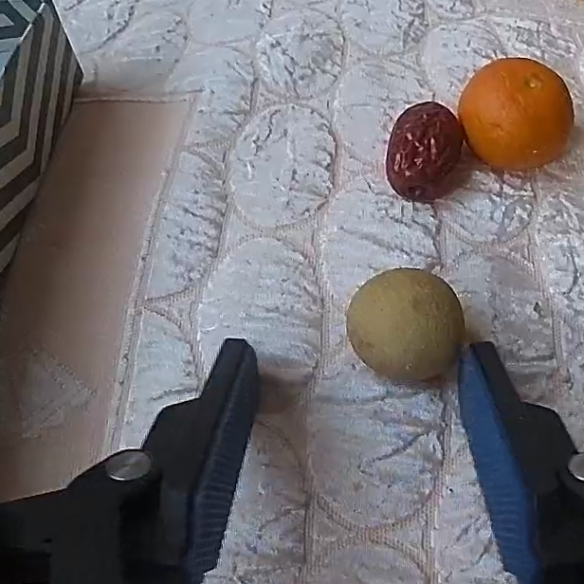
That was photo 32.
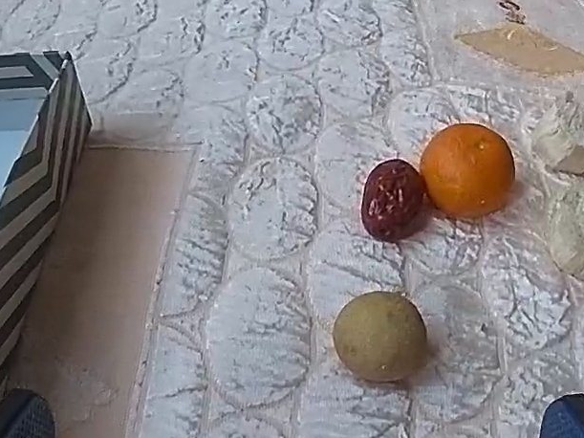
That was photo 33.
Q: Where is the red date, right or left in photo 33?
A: right
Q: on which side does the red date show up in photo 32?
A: right
